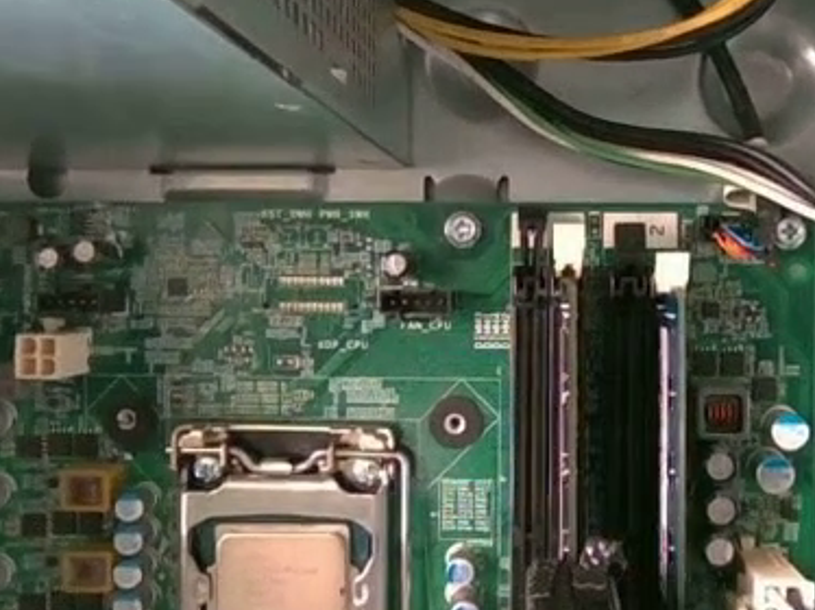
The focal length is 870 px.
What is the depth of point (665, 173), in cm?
19.5
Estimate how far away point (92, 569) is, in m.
0.19
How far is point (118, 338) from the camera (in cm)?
19.6
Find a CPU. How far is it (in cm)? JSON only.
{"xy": [284, 595], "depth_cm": 18.8}
